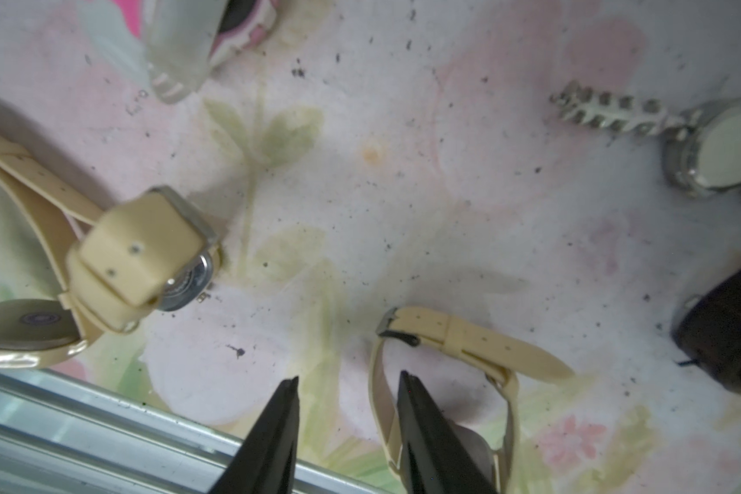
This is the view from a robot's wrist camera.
Prompt: To get the tool pointing straight at the metal rail near (69,414), which way do I go and by how much?
Response: Left 130mm and down 45mm.

Prompt: Lateral shift needed to align the end effector with the beige watch near (465,339)?
Response: Right 37mm.

Prompt: What is the projected distance from the fingertips to the metal rail near (69,414) along the approach direction?
Response: 22mm.

